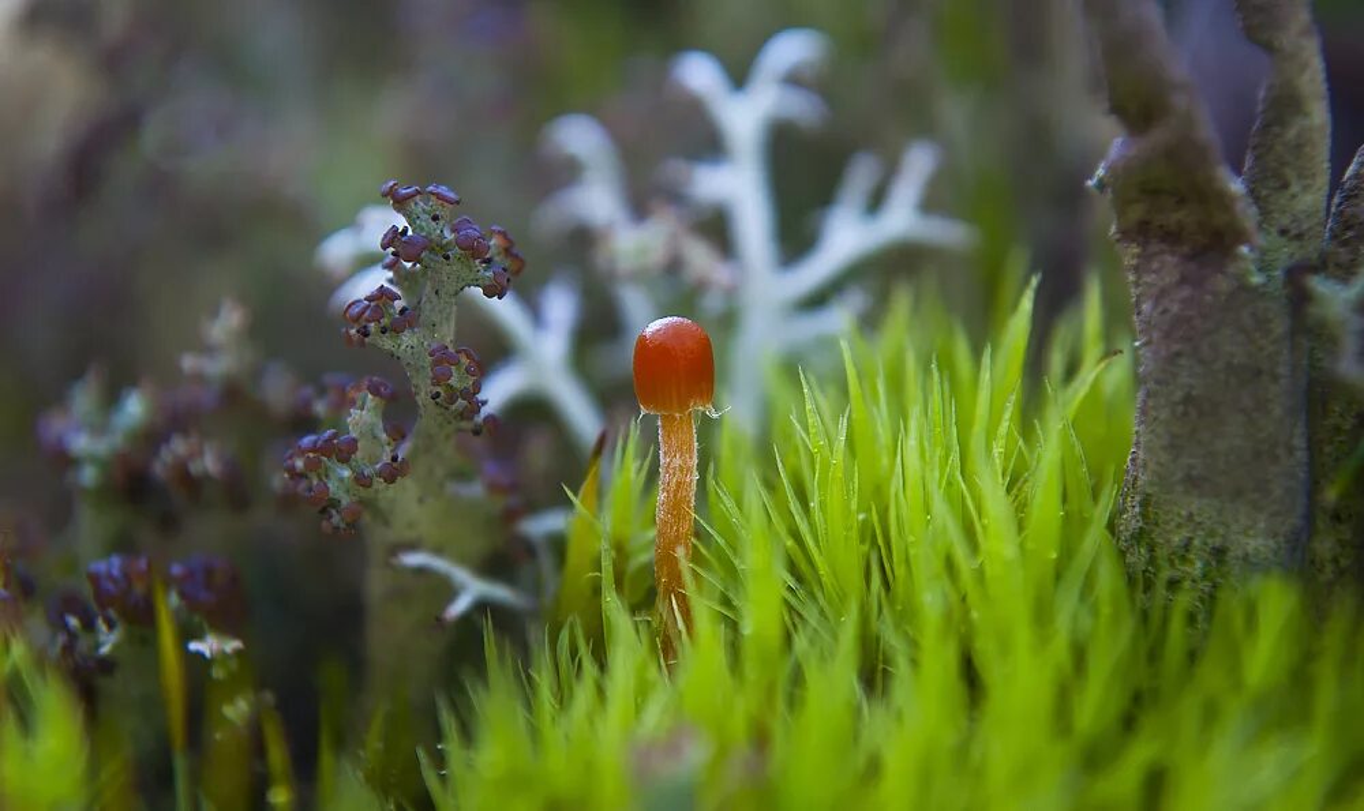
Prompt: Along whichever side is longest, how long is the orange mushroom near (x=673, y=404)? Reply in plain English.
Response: The overall length of the orange mushroom near (x=673, y=404) works out to 1.8 centimetres.

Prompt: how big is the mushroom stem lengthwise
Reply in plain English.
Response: At its longest, the mushroom stem measures roughly 1.3 centimetres.

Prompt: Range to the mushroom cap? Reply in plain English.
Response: The mushroom cap is at a depth of 7.7 centimetres.

